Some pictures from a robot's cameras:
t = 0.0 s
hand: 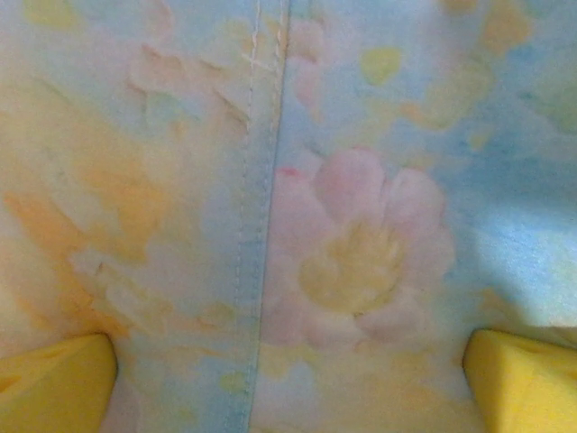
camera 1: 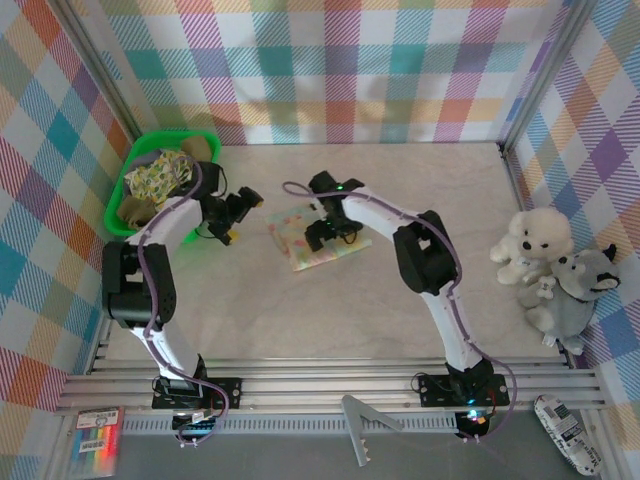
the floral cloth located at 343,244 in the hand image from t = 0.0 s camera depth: 8.5 cm.
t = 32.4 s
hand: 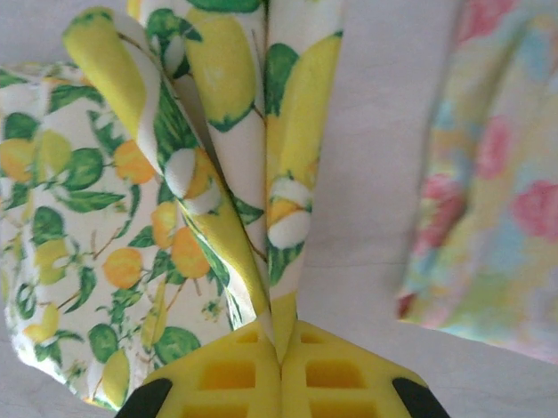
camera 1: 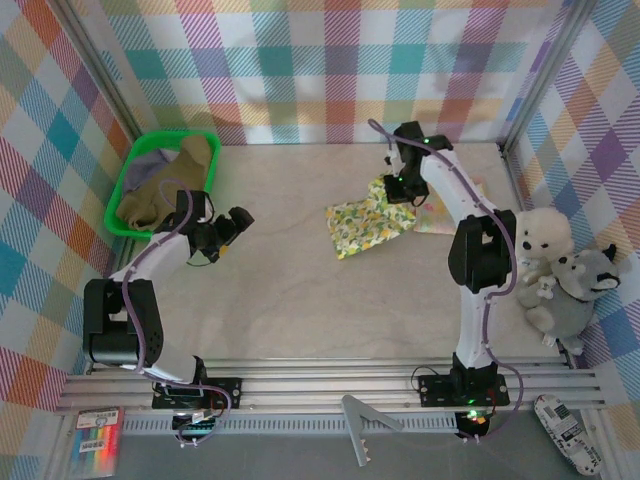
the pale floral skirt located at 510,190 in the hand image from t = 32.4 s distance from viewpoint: 16.4 cm.
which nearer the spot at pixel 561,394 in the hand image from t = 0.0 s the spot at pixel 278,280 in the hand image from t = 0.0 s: The spot at pixel 561,394 in the hand image from t = 0.0 s.
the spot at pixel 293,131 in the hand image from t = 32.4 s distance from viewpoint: 6.5 cm.
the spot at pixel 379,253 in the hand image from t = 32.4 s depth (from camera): 20.2 cm.
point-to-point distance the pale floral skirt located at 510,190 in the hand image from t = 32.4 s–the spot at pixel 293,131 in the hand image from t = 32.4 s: 14.6 cm.
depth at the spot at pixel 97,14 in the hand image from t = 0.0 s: 7.6 cm.
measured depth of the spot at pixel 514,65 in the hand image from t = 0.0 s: 7.5 cm.
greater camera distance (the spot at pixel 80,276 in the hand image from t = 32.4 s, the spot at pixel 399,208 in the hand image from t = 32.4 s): The spot at pixel 399,208 in the hand image from t = 32.4 s.
